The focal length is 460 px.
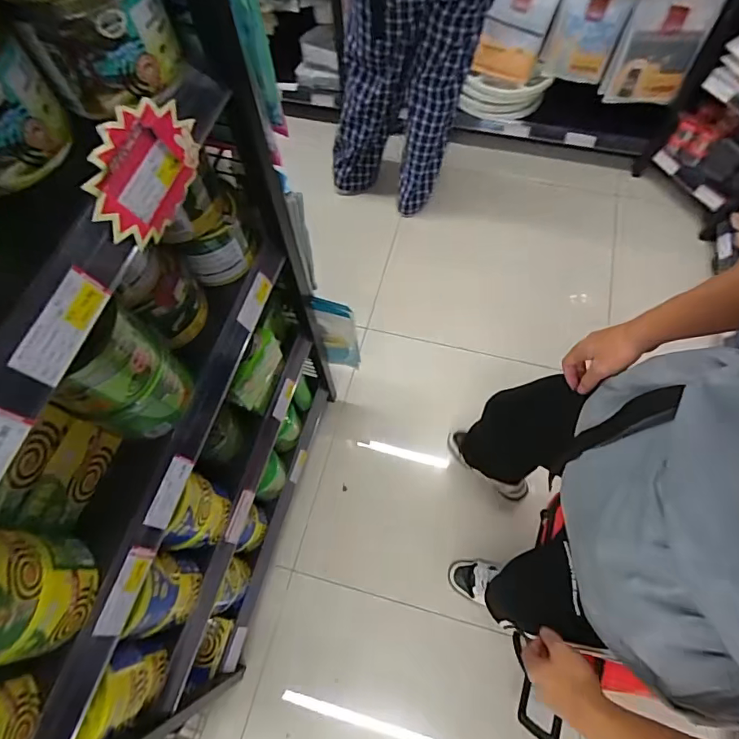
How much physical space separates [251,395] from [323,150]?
127.3 cm

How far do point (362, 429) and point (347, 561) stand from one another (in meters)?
0.422

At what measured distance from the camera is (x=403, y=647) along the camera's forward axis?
136.7 cm

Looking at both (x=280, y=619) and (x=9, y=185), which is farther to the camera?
(x=280, y=619)

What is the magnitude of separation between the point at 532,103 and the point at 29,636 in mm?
1900

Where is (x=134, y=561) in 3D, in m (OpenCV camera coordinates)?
(-0.293, 0.240, 0.570)

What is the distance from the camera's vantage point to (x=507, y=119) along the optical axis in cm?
165.2

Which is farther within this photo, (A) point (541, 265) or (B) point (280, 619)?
(A) point (541, 265)

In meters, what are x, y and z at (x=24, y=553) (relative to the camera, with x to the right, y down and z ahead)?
(-0.350, 0.187, 0.462)

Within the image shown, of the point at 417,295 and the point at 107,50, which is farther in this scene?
the point at 417,295

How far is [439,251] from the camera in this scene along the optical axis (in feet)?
5.315

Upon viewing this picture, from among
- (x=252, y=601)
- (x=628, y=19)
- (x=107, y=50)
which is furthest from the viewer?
(x=628, y=19)

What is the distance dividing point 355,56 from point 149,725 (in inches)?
62.71

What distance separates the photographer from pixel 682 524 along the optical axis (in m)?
0.350

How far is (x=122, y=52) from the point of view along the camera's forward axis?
409 mm

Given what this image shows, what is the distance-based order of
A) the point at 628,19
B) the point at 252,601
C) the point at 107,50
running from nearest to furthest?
the point at 107,50
the point at 252,601
the point at 628,19

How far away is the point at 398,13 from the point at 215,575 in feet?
4.362

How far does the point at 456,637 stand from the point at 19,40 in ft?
5.143

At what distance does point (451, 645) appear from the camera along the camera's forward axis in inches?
53.66

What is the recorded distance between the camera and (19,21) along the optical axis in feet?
1.233

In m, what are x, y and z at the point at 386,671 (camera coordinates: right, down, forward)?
(0.049, 0.882, 1.335)

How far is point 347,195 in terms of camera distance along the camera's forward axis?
5.611ft

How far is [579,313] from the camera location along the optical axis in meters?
1.647
